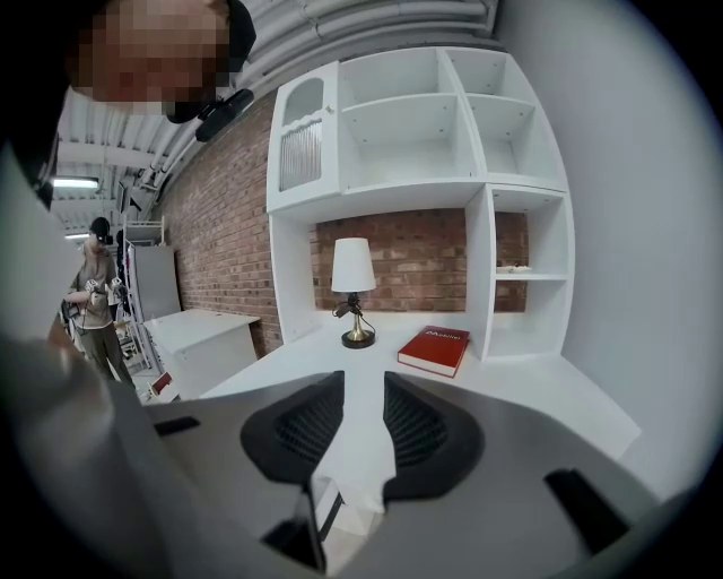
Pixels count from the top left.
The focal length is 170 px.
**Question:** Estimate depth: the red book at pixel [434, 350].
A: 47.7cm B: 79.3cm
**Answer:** A

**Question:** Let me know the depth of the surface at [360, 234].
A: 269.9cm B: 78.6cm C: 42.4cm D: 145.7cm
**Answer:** B

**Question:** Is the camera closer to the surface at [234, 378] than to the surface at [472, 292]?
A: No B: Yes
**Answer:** B

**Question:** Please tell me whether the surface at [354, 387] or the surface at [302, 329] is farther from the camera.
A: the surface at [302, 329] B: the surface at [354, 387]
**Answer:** A

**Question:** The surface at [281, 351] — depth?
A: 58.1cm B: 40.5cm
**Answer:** A

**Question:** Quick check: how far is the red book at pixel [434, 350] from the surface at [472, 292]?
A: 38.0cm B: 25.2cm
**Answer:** B

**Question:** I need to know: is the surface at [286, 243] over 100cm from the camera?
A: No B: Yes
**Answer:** A

